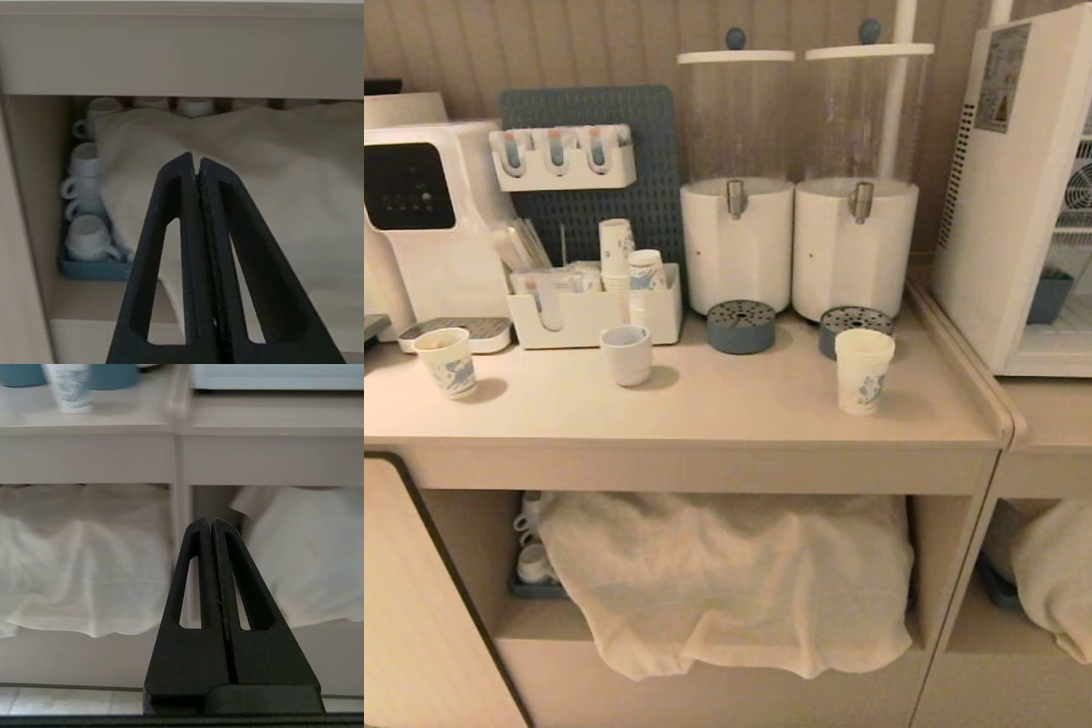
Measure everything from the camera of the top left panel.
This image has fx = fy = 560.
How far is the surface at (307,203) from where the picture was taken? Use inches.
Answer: 32.3 in.
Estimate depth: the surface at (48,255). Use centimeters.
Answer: 81.5 cm.
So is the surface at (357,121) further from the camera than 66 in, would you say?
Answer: No.
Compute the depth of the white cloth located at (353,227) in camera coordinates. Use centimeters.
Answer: 82.6 cm.
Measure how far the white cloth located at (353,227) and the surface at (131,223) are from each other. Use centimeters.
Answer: 32.3 cm.
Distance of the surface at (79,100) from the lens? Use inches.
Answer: 37.5 in.
